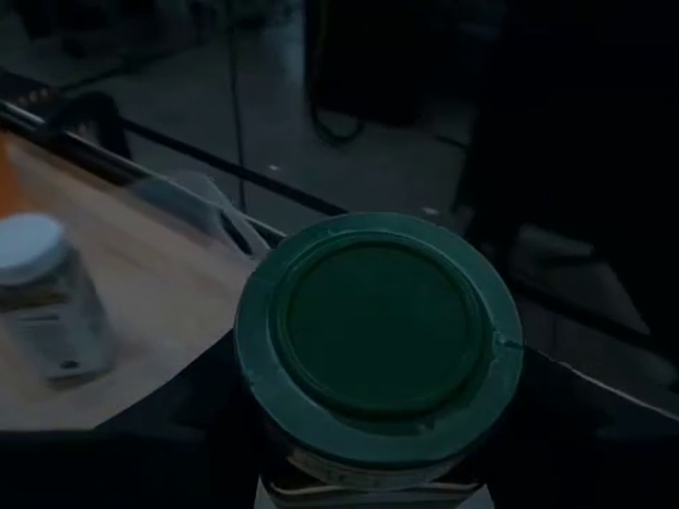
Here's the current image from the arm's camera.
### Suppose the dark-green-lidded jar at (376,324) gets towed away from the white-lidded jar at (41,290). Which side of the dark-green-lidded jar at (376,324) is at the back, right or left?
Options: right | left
left

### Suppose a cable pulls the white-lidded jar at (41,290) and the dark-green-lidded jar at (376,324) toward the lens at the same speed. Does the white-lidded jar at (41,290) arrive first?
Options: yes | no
no

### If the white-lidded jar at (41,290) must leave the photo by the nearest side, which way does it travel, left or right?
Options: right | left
left

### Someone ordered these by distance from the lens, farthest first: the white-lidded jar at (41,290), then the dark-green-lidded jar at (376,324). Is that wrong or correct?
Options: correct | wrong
correct

